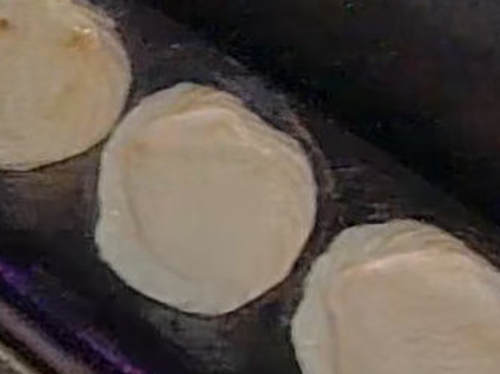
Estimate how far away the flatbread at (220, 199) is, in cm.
55.0
